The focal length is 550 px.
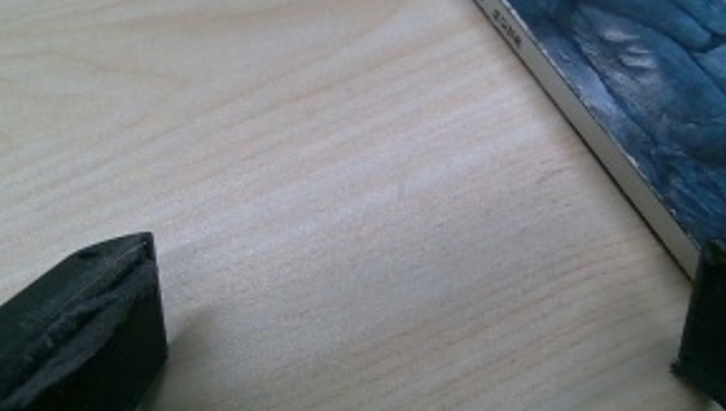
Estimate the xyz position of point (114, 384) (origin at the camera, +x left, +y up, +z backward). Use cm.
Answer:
(3.3, -2.3, -7.1)

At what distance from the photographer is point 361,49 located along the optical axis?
0.434ft

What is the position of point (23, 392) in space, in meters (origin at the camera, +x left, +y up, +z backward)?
(0.035, -0.019, -0.055)

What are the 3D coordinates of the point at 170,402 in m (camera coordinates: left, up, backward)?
(0.033, -0.034, -0.094)

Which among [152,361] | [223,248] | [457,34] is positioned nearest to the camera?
[152,361]

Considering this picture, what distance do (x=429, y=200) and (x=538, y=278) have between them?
26 millimetres

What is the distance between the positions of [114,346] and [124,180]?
0.179ft

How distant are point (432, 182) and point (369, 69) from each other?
3.4 centimetres

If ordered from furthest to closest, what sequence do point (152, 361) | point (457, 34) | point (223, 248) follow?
point (457, 34), point (223, 248), point (152, 361)

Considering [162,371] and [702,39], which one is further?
[702,39]

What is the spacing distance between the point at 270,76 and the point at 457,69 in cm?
4.3

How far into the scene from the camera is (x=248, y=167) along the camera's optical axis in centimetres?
11.7

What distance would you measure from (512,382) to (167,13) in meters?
0.119

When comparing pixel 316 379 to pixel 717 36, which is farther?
pixel 717 36

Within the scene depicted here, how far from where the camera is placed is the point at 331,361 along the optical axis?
9.6 centimetres

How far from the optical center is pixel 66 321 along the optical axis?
0.209ft

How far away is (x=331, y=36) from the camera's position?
13.4 cm

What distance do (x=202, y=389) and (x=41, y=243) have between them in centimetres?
4.6

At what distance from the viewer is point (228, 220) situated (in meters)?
0.111

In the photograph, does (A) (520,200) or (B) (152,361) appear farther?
(A) (520,200)

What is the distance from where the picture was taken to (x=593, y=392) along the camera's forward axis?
9.2 cm

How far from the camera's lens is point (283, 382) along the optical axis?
9.5 centimetres

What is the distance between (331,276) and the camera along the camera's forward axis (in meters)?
0.104
